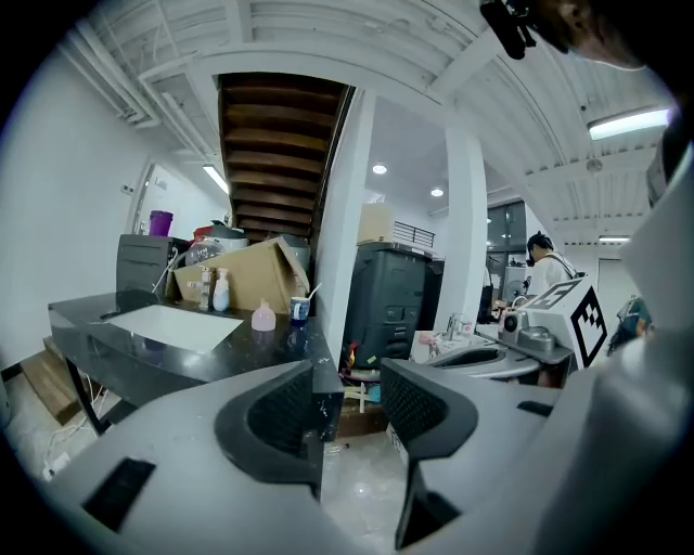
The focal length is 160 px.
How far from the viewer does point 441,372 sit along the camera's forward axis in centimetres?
6.8

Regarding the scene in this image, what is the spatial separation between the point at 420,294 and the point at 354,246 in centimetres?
67.2

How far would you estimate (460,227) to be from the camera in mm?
1075

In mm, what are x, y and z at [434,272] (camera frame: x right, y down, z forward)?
(819, -63, 1424)

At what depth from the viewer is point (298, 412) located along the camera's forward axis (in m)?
0.08

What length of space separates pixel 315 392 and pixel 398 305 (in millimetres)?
980

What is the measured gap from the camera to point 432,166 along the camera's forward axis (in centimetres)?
414.5

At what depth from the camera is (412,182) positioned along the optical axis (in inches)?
205.33

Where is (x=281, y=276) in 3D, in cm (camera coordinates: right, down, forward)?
(-27.8, -1.0, 67.2)

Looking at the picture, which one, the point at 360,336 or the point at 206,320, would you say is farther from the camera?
the point at 360,336

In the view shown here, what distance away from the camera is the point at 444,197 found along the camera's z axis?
5.83m

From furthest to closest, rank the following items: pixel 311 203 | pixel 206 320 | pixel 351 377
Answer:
pixel 311 203, pixel 351 377, pixel 206 320

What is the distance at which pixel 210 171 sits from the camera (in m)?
2.17

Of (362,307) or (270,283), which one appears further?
(362,307)

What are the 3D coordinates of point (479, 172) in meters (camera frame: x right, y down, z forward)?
(1.095, -0.878, 0.984)

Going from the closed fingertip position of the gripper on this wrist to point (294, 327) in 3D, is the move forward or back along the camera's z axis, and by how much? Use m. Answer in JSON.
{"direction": "forward", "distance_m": 0.448}

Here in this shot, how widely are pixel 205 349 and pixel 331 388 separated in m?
0.32

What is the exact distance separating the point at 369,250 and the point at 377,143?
14.415 feet

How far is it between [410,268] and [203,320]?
48.36 inches

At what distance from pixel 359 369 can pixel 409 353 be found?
1.443ft

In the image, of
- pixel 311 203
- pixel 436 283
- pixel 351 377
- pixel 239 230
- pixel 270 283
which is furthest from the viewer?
pixel 311 203

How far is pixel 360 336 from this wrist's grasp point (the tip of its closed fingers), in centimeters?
107.2

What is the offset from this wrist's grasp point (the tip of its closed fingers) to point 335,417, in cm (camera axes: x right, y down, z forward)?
(-3.0, 22.1, 15.7)

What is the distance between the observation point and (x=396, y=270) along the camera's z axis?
1.12 meters

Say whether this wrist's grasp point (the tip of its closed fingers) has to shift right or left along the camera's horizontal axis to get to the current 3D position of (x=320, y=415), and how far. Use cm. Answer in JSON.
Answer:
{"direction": "left", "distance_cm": 5.8}

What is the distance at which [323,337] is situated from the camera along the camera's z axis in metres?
0.52

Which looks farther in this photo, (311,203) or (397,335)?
(311,203)
